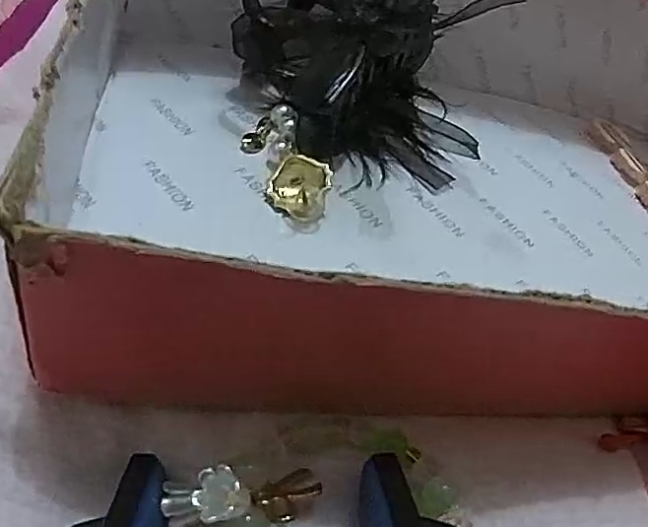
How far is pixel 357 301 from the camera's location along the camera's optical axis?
3.66 inches

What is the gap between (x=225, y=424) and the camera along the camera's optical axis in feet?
0.380

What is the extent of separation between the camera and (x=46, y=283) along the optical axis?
0.085 meters

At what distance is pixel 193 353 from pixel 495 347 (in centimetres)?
5.4

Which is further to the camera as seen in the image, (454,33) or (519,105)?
(519,105)

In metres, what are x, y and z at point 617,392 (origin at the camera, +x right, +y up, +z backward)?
(0.070, -0.028, -0.128)

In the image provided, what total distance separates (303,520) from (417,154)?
0.131 m

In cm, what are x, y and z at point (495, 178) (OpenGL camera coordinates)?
(6.0, 3.0, -20.4)

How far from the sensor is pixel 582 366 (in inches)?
4.55

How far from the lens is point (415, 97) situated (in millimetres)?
223

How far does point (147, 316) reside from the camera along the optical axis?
93 mm

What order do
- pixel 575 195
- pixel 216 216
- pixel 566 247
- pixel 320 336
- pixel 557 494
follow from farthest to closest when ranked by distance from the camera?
pixel 575 195, pixel 566 247, pixel 216 216, pixel 557 494, pixel 320 336

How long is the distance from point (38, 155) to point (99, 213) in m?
0.055

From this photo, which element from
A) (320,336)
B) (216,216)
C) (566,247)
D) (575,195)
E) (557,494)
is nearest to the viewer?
(320,336)

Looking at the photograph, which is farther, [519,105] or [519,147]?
[519,105]

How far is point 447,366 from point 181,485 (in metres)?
0.054

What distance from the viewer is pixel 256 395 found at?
114 millimetres

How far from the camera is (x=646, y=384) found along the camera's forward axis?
0.417 feet

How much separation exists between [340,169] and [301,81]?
30 mm

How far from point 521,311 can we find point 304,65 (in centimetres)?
11.5

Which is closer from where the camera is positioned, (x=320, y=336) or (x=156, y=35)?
(x=320, y=336)

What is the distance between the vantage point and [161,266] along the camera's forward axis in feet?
0.276

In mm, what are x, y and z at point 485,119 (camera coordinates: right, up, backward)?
(65, 59, -235)
